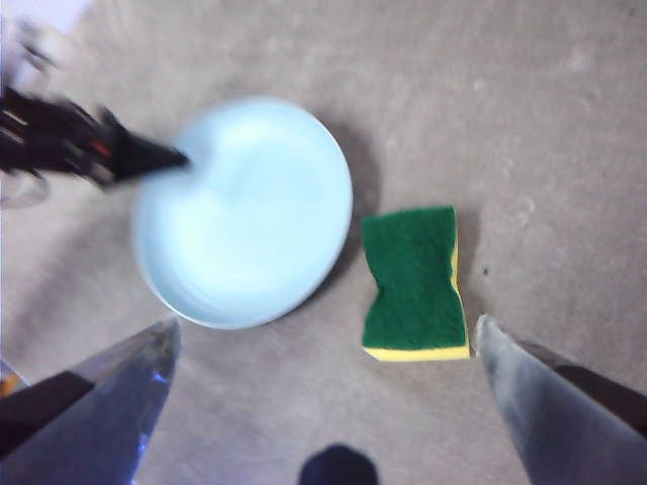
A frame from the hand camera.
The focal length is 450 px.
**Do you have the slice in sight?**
No

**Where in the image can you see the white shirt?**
I'd need a view that shows the white shirt, and this one doesn't.

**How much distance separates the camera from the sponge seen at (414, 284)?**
The camera is 30.1 centimeters from the sponge seen at (414, 284).

